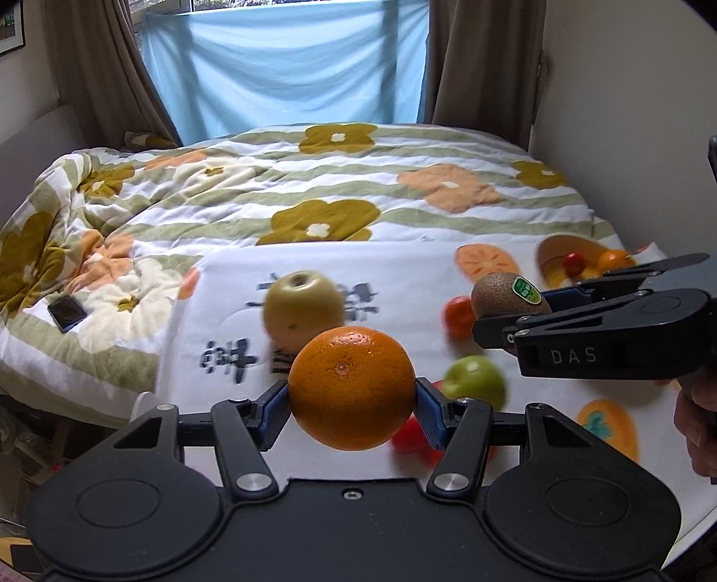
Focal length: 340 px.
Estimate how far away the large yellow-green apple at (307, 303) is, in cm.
28.2
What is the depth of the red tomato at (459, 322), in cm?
31.5
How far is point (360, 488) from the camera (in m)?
0.06
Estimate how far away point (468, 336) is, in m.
0.30
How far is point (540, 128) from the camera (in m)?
1.18
